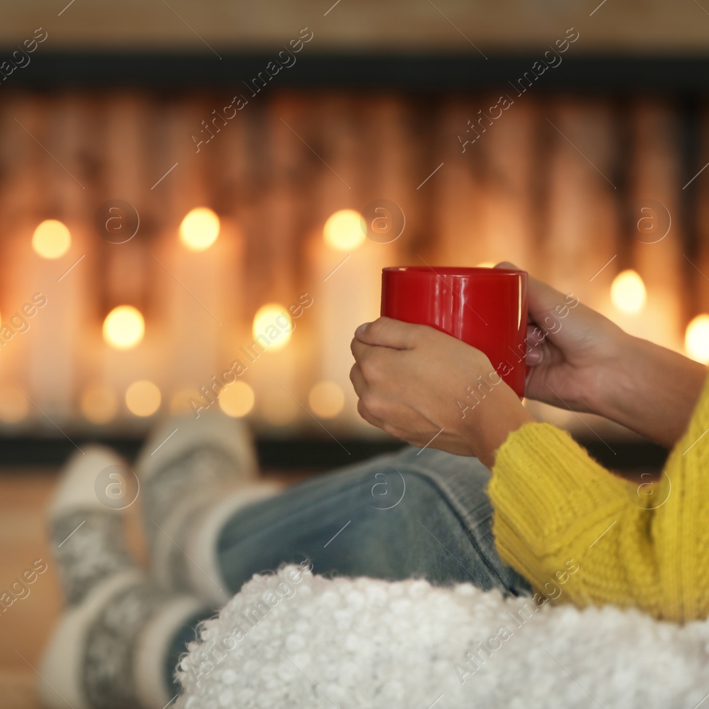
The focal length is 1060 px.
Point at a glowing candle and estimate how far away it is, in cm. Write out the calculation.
Position in the image: (343, 303)
Edges: (335, 418), (350, 209)
Span in pixels = √((350 - 335)² + (418 - 209)²) = 210 px
Physical span ≈ 27.0 cm
Depth = focal length · physical span / span in pixels = 1060 · 27.0 / 210 = 136.3 cm
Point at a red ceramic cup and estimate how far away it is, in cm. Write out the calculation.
Position in the image: (466, 309)
Edges: (383, 269), (525, 338)
Span in pixels = √((525 - 383)² + (338 - 269)²) = 158 px
Physical span ≈ 9.3 cm
Depth = focal length · physical span / span in pixels = 1060 · 9.3 / 158 = 62.4 cm
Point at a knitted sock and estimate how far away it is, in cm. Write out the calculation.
Position in the image: (196, 498)
Edges: (183, 589), (206, 414)
Span in pixels = √((206 - 183)² + (589 - 414)²) = 177 px
Physical span ≈ 17.5 cm
Depth = focal length · physical span / span in pixels = 1060 · 17.5 / 177 = 104.8 cm
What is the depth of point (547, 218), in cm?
136.0
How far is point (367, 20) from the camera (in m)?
1.33
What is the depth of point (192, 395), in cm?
138.0
